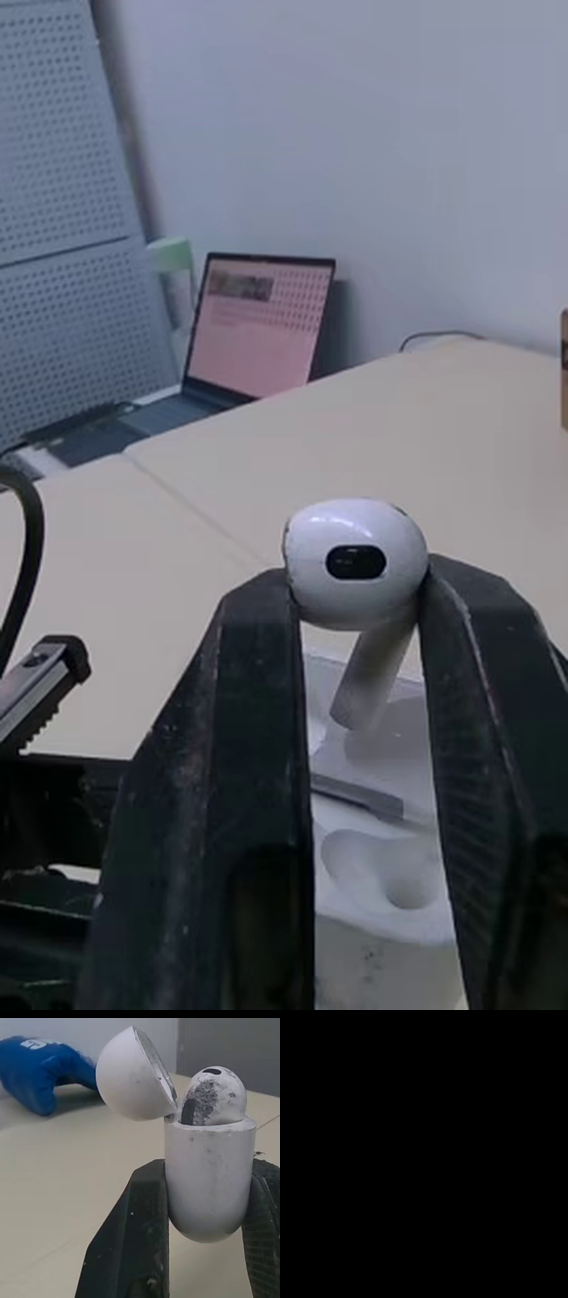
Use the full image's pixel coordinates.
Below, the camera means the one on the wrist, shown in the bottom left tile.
The estimated width of the seated earbud at (x=212, y=1096) is 13 mm.
The photo places the open case at (x=208, y=1171) at a depth of 74 mm.
